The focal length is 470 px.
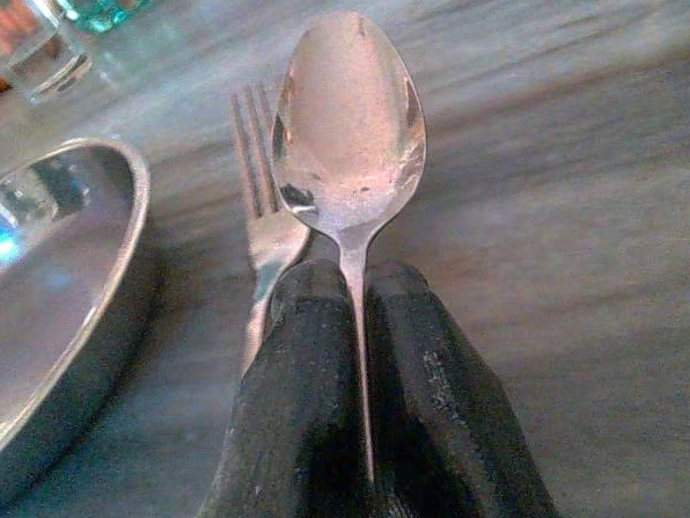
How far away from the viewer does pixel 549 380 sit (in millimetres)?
88

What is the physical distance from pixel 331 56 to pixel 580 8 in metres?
0.09

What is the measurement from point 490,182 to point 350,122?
1.59 inches

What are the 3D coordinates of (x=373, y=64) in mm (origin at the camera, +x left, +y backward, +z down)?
(-7, -120, -50)

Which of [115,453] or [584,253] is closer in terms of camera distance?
[584,253]

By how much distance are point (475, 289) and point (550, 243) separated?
20 mm

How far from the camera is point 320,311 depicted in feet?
0.24

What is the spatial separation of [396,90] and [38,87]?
34.6 centimetres

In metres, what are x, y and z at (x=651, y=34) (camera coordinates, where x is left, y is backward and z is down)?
(-0.087, -0.133, -0.064)

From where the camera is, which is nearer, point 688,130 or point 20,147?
point 688,130

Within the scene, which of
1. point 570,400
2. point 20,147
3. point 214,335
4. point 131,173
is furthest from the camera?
point 20,147

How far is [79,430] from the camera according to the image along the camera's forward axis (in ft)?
0.42

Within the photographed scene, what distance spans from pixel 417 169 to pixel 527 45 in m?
0.07

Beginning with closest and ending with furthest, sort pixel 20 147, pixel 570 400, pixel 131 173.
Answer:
pixel 570 400 → pixel 131 173 → pixel 20 147

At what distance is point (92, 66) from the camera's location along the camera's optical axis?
15.20 inches

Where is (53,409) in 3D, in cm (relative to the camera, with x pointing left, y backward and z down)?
(7.1, -11.3, 3.7)

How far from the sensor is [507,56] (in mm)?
155

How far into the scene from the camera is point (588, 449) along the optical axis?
0.08 meters

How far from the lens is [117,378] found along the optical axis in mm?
137

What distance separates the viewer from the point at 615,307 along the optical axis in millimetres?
92

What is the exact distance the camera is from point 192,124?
0.750 feet

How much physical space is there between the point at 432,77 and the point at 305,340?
0.13 metres

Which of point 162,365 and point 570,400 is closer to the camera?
point 570,400
